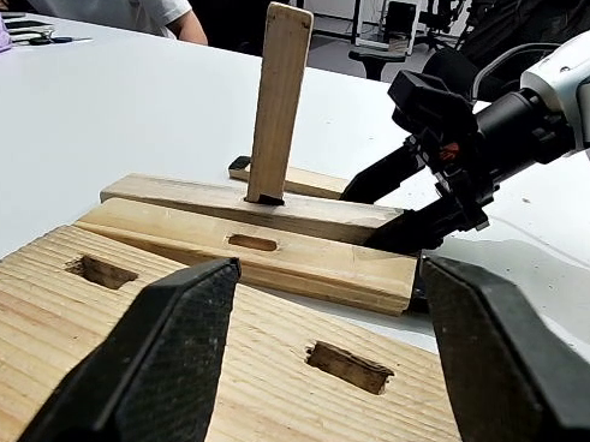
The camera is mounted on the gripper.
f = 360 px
At what distance from the camera does the surface at (270, 275) appear in metres? 0.219
Report the depth value at the surface at (208, 401). Report lengths in metres. 0.079
If I'm looking through this camera, how far away is the surface at (389, 220) in metres? 0.248
Where along the depth axis is the surface at (196, 412), counting from the camera in metres? 0.072
Compare the surface at (182, 440) with the surface at (299, 310): which one is closer to the camera? surface at (182, 440)
Could you check if the surface at (457, 342) is closer to the camera than 0.2 m? Answer yes or no. yes
How far off is the surface at (196, 412) from the surface at (299, 310) in metres? 0.119
In three-dimensional space, how far apart are the surface at (208, 401) and the surface at (457, 342) in metres? 0.055
